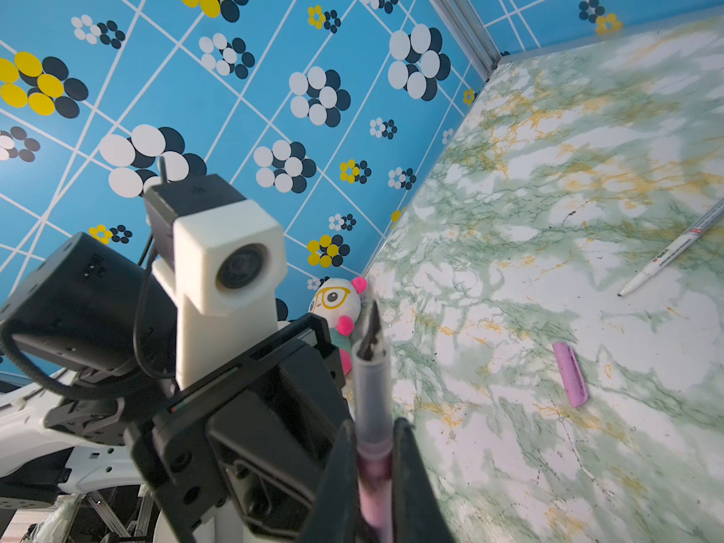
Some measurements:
The estimated depth of point (485, 400) from the camera is 35.8 centimetres.
The distance between the lens and point (10, 432) is 26.3 centimetres.
Point (379, 286) sits 60.4 centimetres from the camera.
